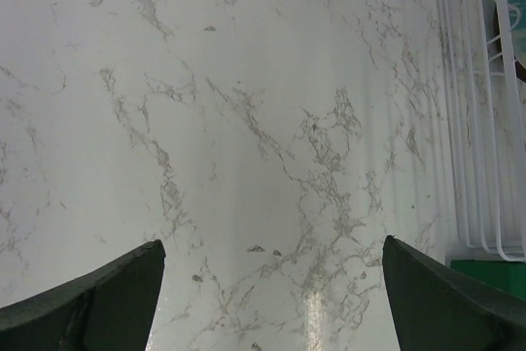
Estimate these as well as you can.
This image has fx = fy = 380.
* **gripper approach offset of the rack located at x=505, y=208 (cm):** 19
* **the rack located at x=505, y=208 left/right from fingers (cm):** 26 right
